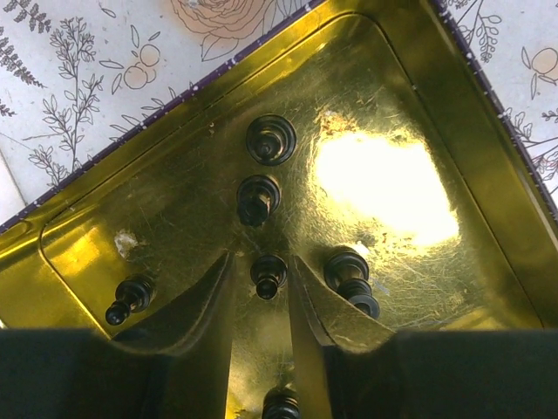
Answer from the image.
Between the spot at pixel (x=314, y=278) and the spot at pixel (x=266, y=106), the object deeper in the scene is the spot at pixel (x=266, y=106).
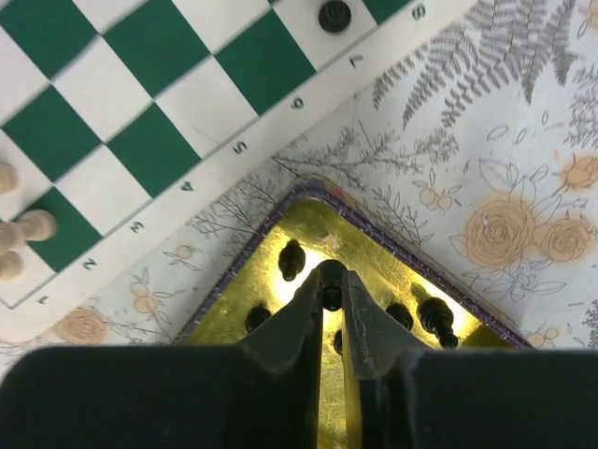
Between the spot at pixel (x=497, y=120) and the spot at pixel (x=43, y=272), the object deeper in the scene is the spot at pixel (x=43, y=272).
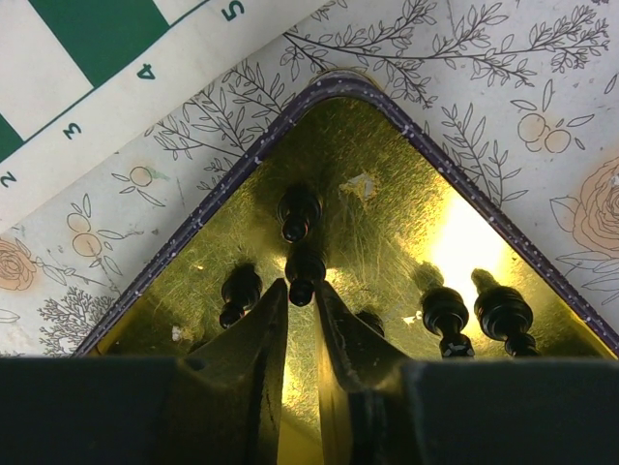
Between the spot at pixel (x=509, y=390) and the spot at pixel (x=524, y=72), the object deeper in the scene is the spot at pixel (x=524, y=72).
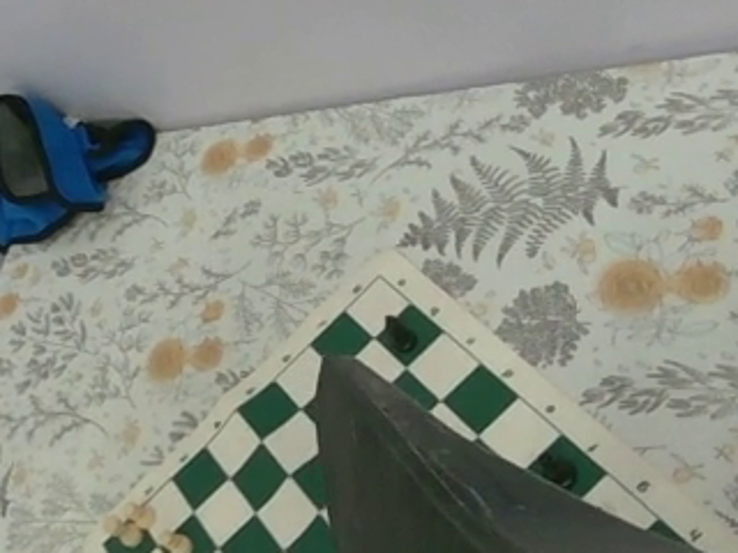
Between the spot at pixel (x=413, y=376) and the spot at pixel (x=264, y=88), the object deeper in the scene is the spot at pixel (x=264, y=88).
